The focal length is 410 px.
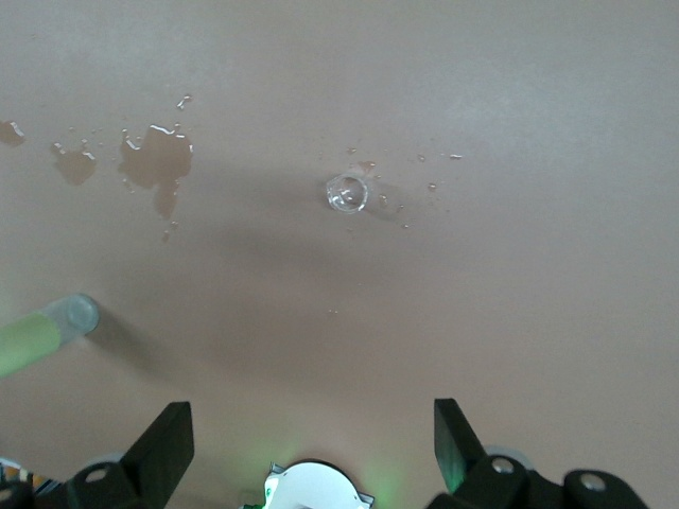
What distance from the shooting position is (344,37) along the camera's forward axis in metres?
0.526

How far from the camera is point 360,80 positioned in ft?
1.758

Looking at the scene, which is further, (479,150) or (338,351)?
(338,351)

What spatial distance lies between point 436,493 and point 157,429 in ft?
2.248

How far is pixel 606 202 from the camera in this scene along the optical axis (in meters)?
0.519

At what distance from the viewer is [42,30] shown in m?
0.600

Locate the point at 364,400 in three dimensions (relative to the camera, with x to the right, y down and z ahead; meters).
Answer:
(0.036, 0.232, 0.658)

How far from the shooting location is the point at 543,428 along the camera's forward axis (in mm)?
614

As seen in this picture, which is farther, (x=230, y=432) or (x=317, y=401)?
(x=230, y=432)

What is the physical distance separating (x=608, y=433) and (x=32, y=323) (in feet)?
2.855

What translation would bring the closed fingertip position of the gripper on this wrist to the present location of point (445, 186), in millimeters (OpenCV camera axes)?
(149, -154, 387)

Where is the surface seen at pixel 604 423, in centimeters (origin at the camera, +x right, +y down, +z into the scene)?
(38.3, 24.5, 59.4)

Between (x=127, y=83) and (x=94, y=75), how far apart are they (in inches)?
2.16

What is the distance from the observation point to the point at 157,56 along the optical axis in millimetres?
578

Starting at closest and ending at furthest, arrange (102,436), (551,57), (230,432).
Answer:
1. (551,57)
2. (230,432)
3. (102,436)

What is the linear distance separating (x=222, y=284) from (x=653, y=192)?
0.609m

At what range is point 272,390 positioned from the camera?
2.251ft

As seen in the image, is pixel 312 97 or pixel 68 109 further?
pixel 68 109

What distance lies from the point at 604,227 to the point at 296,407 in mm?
532

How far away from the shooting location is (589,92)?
492mm

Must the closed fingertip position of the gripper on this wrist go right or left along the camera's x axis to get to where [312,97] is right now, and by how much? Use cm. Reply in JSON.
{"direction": "left", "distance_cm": 2.9}

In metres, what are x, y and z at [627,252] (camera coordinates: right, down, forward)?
(0.372, -0.004, 0.530)

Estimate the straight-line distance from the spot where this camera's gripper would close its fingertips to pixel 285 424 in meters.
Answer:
0.588

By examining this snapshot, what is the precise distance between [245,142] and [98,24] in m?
0.271

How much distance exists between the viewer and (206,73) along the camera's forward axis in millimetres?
571

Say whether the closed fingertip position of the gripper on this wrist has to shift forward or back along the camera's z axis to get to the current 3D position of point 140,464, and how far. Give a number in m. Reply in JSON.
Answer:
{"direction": "back", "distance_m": 0.051}

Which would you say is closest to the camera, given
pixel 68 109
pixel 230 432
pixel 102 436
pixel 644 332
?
pixel 644 332
